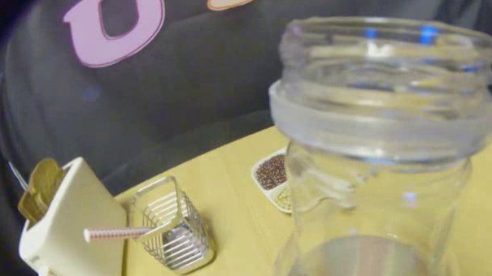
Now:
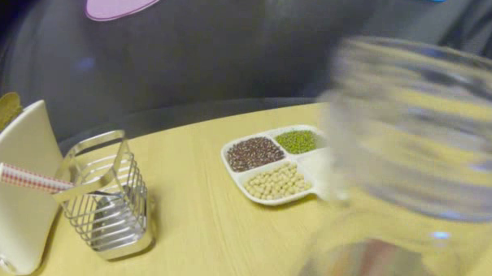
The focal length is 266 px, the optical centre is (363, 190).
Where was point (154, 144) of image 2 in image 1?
[192, 173]
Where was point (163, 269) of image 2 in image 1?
[226, 273]
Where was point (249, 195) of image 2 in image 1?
[280, 207]
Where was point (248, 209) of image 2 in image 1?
[281, 219]
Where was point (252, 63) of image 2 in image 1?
[257, 82]
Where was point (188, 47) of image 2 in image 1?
[195, 79]
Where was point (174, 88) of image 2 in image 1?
[193, 116]
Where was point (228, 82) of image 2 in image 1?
[241, 102]
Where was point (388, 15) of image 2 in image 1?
[373, 13]
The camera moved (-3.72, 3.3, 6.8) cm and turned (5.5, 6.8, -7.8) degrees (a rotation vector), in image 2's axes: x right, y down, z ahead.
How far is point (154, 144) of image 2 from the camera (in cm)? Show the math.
In image 1: (192, 173)
Lens distortion: too large to triangulate
Estimated depth ~ 29.5 cm
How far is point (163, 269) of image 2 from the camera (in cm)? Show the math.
In image 1: (226, 273)
Lens distortion: too large to triangulate
Estimated depth ~ 16.1 cm
